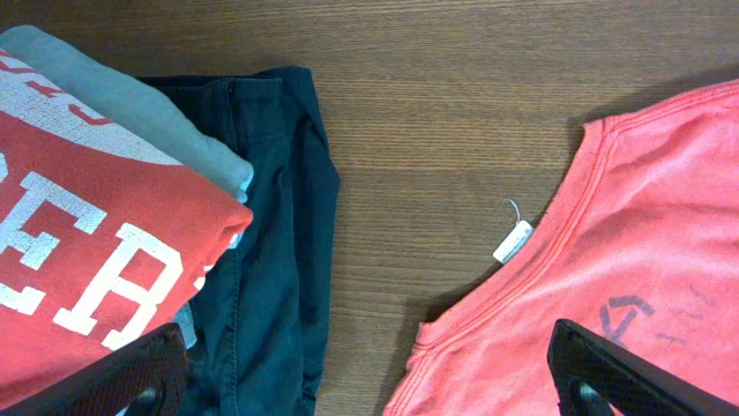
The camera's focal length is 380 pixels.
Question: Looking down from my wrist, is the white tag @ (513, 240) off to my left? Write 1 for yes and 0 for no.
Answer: 0

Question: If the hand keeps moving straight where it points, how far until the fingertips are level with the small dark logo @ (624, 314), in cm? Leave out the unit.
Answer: 11.7

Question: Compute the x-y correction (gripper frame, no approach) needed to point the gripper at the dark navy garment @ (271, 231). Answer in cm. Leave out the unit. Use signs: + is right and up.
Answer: -6.2, -4.3

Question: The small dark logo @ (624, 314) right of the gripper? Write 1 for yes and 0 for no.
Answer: 1

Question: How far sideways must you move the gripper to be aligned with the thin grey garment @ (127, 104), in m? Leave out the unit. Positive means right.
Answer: -0.131

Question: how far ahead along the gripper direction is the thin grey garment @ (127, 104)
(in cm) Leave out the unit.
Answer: 13.3

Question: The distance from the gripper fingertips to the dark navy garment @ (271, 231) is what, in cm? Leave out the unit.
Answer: 15.2

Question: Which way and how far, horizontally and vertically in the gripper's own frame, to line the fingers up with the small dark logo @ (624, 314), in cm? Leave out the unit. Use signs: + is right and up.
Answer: 16.5, -9.6

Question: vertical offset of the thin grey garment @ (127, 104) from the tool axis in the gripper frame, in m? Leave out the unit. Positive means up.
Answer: 0.035

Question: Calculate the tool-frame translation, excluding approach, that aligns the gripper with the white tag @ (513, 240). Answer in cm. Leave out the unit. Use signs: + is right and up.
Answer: 9.6, -5.9

